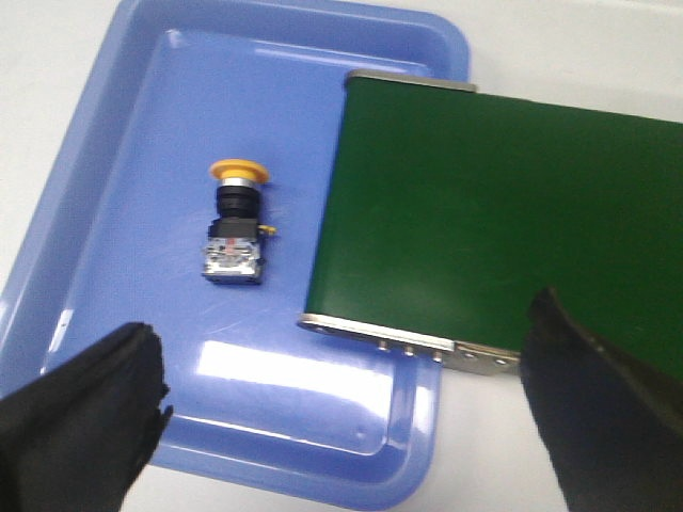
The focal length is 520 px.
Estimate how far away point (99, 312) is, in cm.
33.9
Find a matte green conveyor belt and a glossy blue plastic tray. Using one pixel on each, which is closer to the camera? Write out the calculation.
Matte green conveyor belt: pixel (480, 212), depth ≈ 29.0 cm
Glossy blue plastic tray: pixel (108, 191), depth ≈ 37.1 cm
Compare the depths: 29.0 < 37.1
Closer: matte green conveyor belt
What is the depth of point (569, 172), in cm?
29.8
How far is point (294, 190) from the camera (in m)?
0.37
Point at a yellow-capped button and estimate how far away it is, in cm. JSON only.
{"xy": [236, 227], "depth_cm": 32.9}
